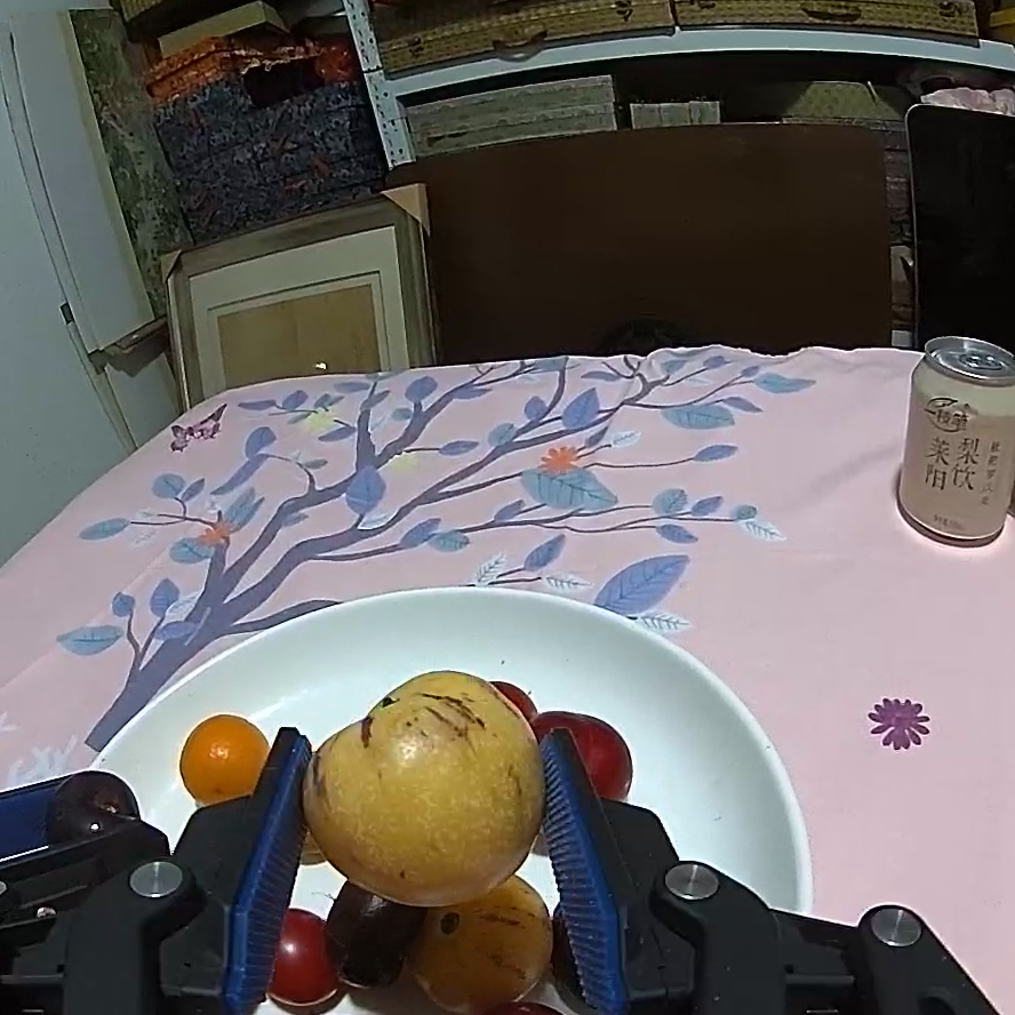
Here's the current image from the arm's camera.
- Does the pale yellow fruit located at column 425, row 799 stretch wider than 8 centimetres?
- no
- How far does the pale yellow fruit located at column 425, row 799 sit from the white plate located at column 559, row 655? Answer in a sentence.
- It's about 17.2 centimetres.
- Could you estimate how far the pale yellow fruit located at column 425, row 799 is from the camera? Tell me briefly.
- Close to 10.0 centimetres.
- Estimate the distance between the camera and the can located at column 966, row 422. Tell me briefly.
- Somewhere near 24.8 centimetres.
